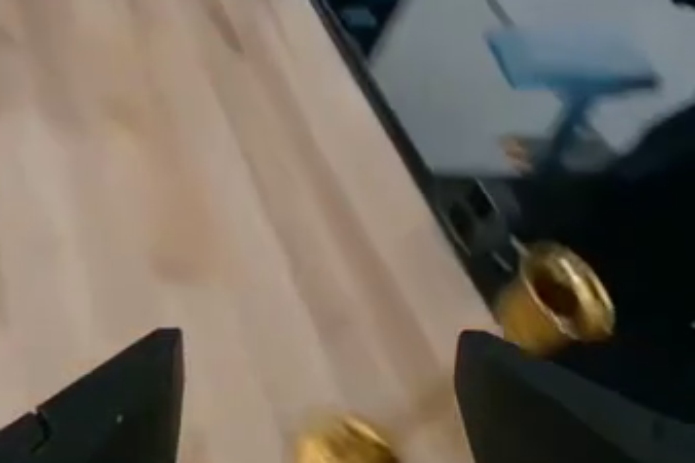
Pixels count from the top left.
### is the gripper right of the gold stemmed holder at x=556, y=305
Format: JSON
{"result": false}

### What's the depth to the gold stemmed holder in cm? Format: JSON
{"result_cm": 23.1}

